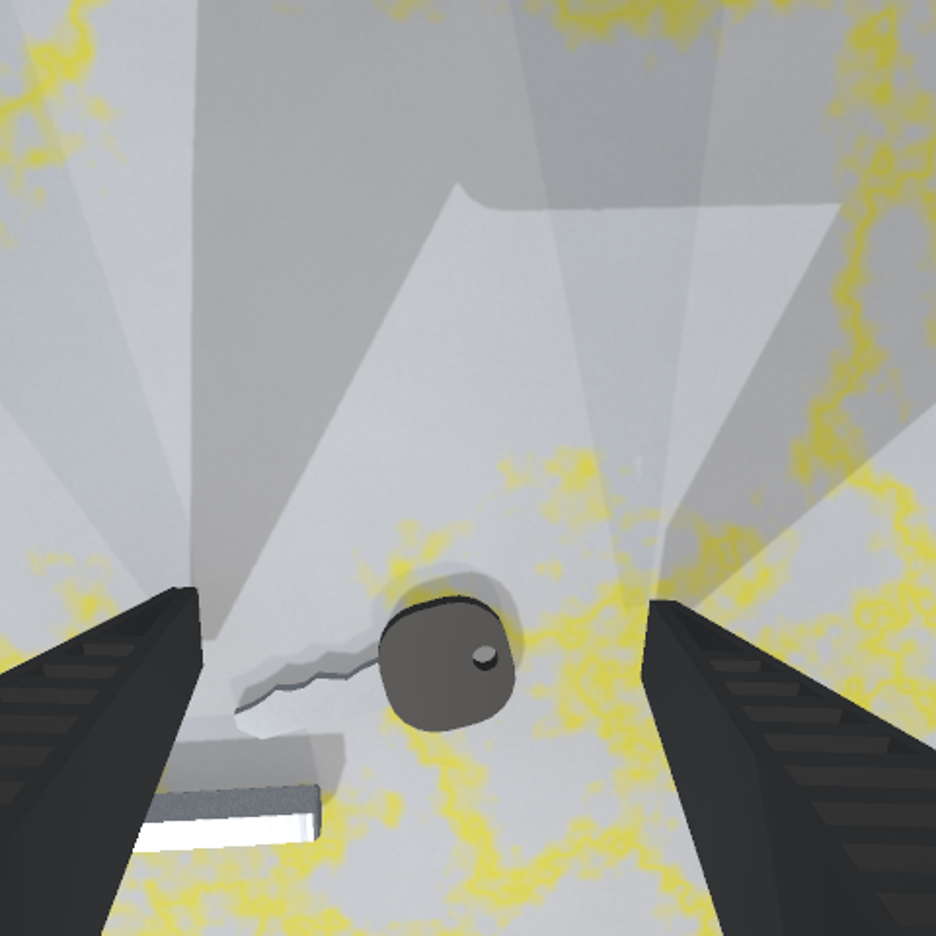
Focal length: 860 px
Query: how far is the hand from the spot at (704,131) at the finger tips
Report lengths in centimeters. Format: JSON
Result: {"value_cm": 8.3}
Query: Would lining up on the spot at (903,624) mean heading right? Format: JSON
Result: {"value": true}
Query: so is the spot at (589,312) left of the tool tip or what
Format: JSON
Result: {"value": false}
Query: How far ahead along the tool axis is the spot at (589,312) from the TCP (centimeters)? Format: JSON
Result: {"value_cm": 1.3}
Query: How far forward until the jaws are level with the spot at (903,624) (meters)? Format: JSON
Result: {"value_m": 0.009}
